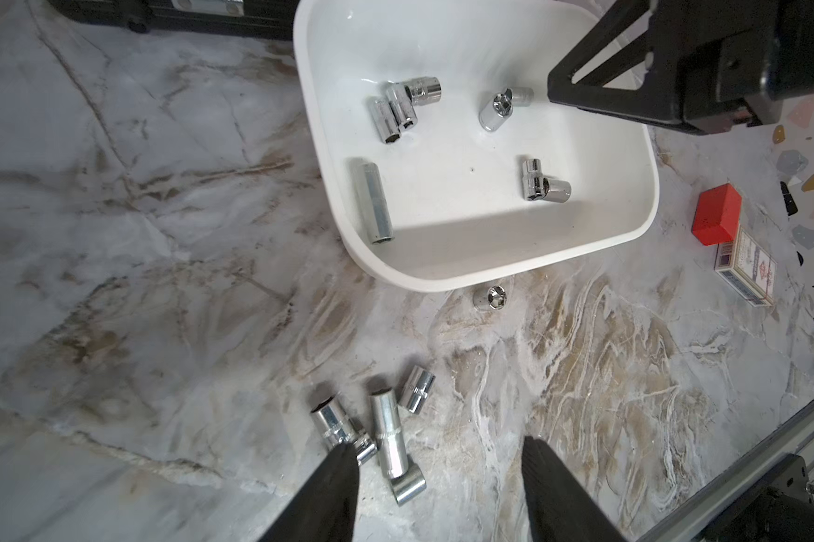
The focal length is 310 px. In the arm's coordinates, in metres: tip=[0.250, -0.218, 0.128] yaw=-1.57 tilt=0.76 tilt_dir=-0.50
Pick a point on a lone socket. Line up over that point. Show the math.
Lone socket: pixel (489, 297)
Where the gripper would land: (370, 398)
Error right in the image ~ 0.082 m
Error up in the image ~ 0.060 m
Image right, in the arm's axes = (cos(yaw), sin(yaw)) = (cos(-1.57), sin(-1.57)) = (0.001, -1.000)
Image up, in the arm's axes = (-sin(yaw), cos(yaw)) = (1.000, 0.001)
Move = error right * image right + error up * image up = 0.082 * (0.001, -1.000) + 0.060 * (1.000, 0.001) = (0.060, -0.082) m
Goal = tip + move = (0.250, -0.218) + (0.060, -0.082) = (0.310, -0.300) m
Length of the move = sqrt(0.060**2 + (-0.082)**2) = 0.102 m
Lined up to begin with (within 0.02 m)? 0.102 >= 0.02, so no
